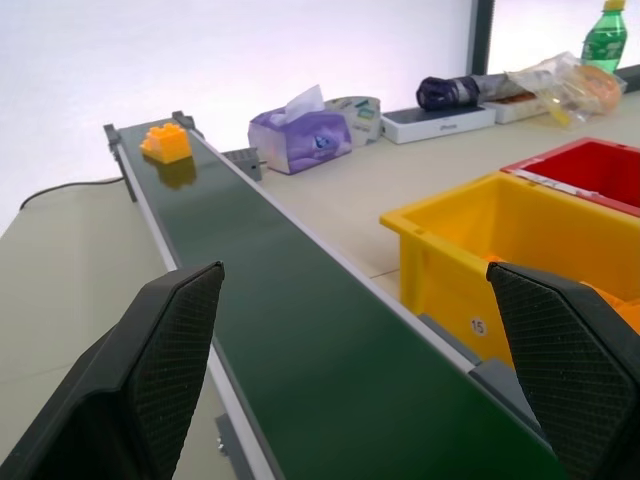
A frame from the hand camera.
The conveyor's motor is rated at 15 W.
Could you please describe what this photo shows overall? A green conveyor belt runs across a pale tabletop between two dark gripper fingers, with an orange toy brick near its far end. Yellow and red bins stand on the right, with orange pieces visible in the yellow one. Behind them are a purple tissue pack, some white boxes, a clear plastic bag and a green bottle.
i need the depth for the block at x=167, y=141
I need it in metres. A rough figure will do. In this image, the depth of the block at x=167, y=141 is roughly 0.41 metres.
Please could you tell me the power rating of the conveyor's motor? The conveyor's motor is rated at 15 W.
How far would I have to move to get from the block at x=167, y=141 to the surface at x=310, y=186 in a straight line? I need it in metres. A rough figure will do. The direct distance between the block at x=167, y=141 and the surface at x=310, y=186 works out to 0.18 metres.
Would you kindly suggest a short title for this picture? Toy brick on a conveyor
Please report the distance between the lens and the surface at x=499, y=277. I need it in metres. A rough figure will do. The distance between the lens and the surface at x=499, y=277 is 0.10 metres.
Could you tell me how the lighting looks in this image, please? The scene is brightly lit, with a very pale, glowing background.
